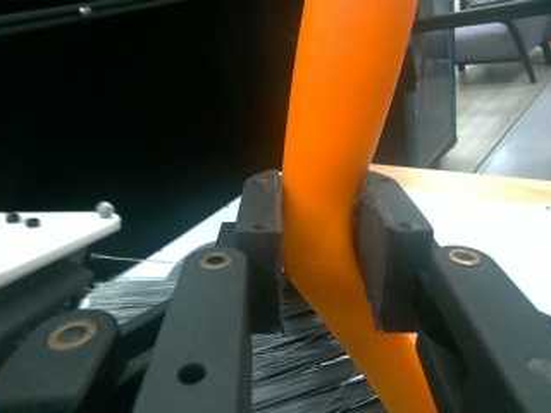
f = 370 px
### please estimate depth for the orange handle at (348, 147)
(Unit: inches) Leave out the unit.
3.5

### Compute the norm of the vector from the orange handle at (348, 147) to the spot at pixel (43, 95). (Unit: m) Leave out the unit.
0.868

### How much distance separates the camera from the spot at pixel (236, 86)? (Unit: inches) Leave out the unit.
46.6

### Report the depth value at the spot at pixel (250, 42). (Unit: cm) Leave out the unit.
120.4

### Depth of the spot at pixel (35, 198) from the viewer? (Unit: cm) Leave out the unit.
79.2

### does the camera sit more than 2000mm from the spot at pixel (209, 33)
No

